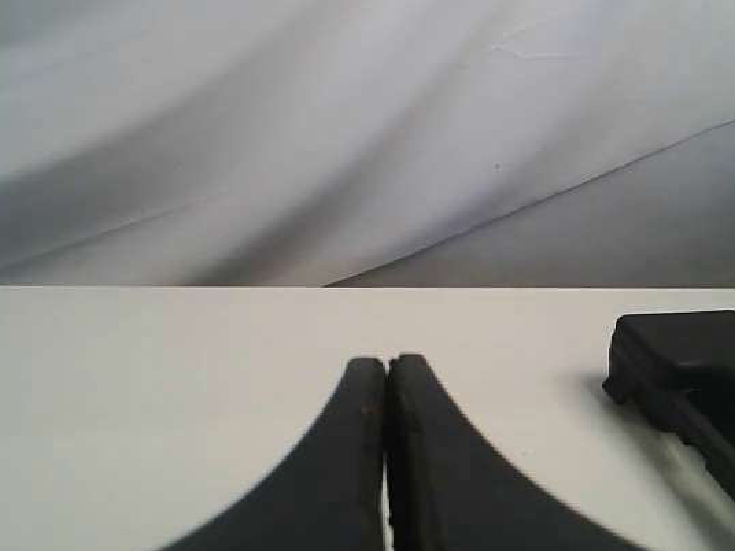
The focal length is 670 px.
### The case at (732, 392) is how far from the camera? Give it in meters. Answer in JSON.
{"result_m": 0.451}

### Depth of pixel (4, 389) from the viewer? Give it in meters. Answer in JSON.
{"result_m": 0.545}

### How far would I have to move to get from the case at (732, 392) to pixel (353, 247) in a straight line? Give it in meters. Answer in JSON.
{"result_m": 0.597}

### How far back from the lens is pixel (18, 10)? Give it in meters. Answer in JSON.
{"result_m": 0.866}

